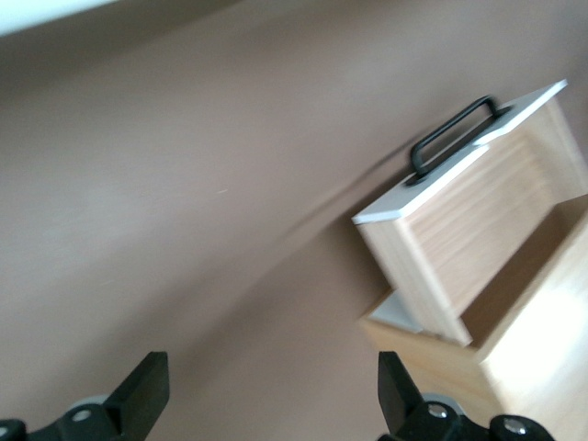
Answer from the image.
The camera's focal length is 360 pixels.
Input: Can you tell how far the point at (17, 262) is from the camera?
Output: 0.351 m.
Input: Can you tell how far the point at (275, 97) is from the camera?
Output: 0.476 m.
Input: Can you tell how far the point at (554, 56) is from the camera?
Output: 0.757 m.
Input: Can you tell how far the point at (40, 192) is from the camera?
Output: 0.361 m.
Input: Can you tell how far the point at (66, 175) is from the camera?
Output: 0.371 m.
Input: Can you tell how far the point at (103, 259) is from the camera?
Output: 0.383 m.
